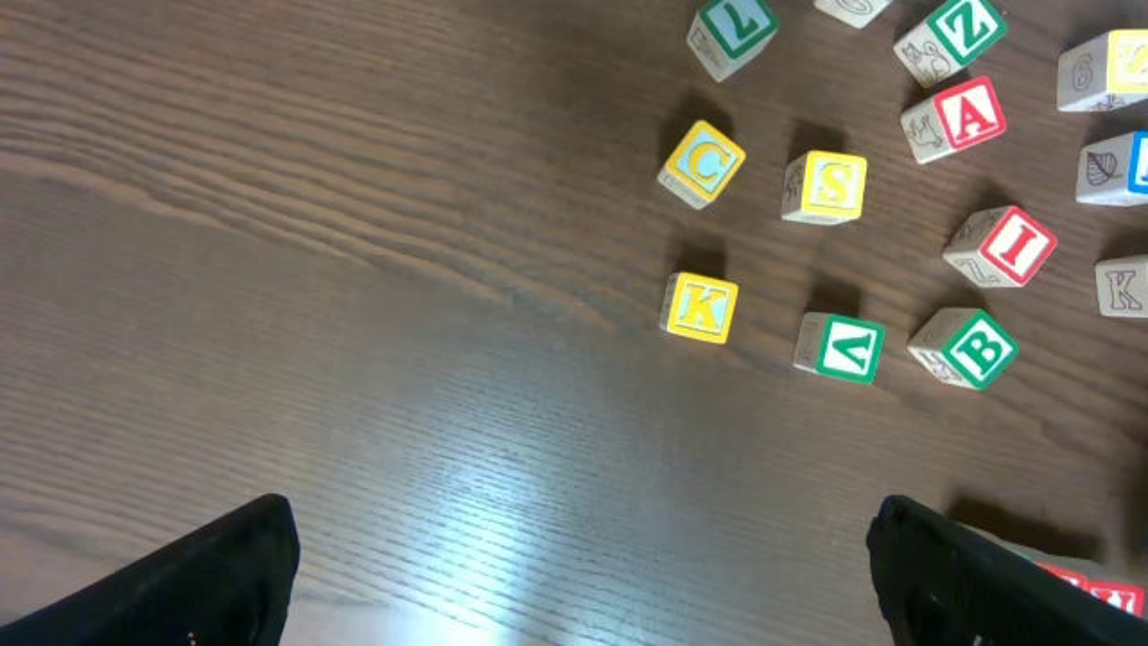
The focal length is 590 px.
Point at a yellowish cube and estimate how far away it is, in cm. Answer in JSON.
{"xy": [700, 304], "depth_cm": 28.5}
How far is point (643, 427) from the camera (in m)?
0.319
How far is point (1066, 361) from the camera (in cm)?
31.7
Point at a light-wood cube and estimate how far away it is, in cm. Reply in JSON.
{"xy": [962, 347], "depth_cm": 28.6}
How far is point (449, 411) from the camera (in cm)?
31.9
